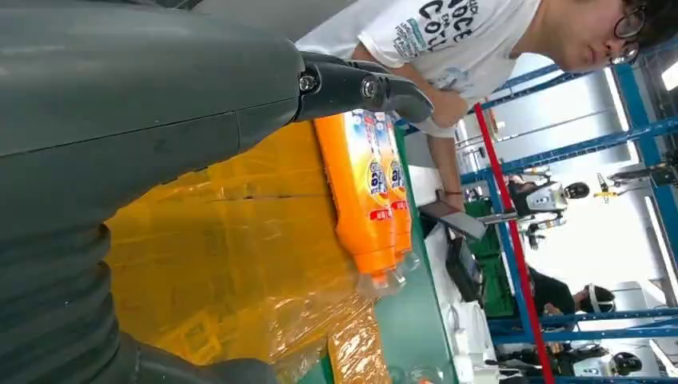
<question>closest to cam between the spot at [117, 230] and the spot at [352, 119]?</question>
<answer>the spot at [117, 230]</answer>
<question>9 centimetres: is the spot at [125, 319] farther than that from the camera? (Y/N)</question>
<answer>Y</answer>
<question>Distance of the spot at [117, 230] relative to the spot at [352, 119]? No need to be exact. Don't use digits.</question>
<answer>twenty-nine centimetres</answer>
